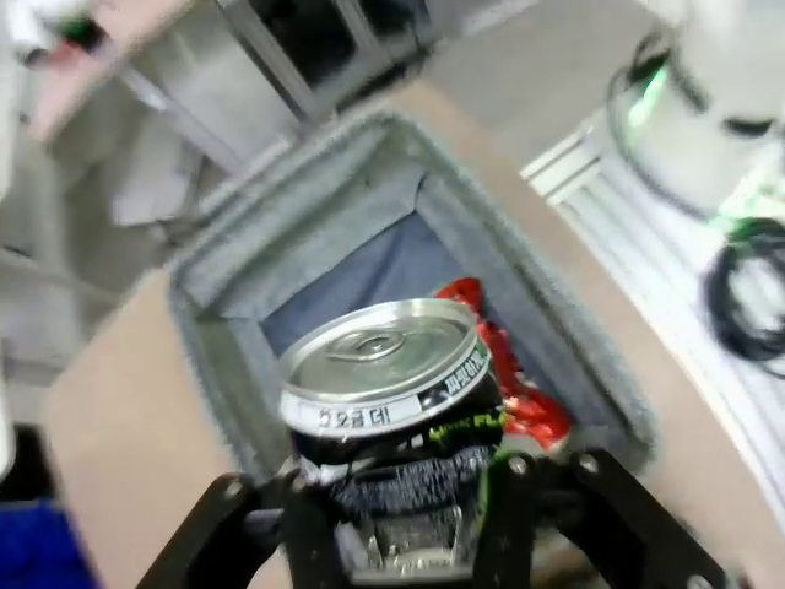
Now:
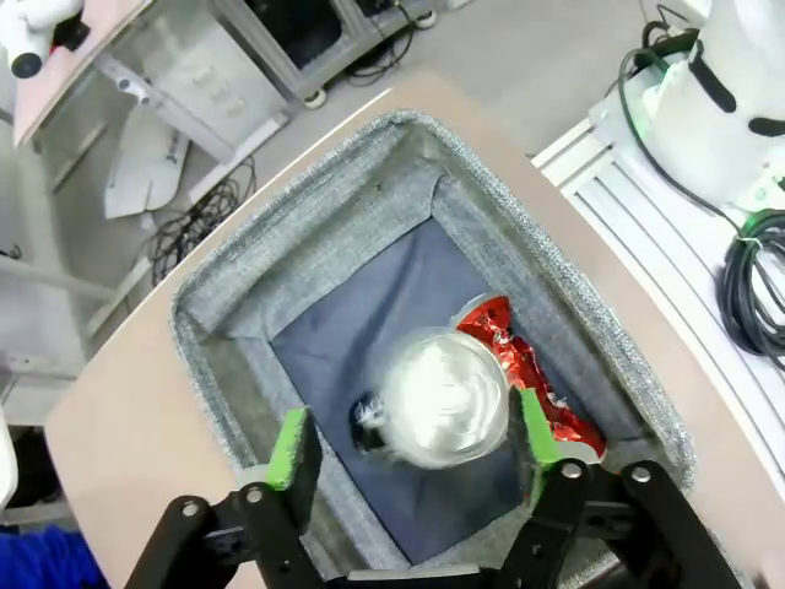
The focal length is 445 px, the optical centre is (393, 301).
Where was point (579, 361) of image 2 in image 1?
[550, 345]
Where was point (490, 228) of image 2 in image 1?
[469, 222]
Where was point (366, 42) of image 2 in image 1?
[376, 64]
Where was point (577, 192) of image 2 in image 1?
[564, 199]
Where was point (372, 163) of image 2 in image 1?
[359, 158]
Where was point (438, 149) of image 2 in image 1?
[419, 146]
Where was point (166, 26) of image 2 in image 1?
[184, 40]
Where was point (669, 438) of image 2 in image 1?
[632, 410]
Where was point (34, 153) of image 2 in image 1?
[49, 157]
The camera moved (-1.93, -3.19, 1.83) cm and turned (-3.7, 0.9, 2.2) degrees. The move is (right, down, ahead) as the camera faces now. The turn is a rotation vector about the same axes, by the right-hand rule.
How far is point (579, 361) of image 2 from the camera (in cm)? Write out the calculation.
In image 1: (550, 345)
Lens distortion: too large to triangulate
Depth: about 28.0 cm
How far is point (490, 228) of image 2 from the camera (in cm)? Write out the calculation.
In image 1: (469, 222)
Lens distortion: small
Corrected for the turn = (469, 222) rotated by (3.7, -0.9, -2.2) degrees = (459, 189)
Disparity in y = 189 - 228 = -39 px
Pixels from centre = 189 - 301 = -112 px
Depth = (focal length * move down - pixels from centre * move ahead) / disparity = (445 * (-3.19) - (-112) * 1.83) / (-39) = (-1419.55 - (-204.96)) / (-39) = -1214.59 / (-39) = 31.1 cm
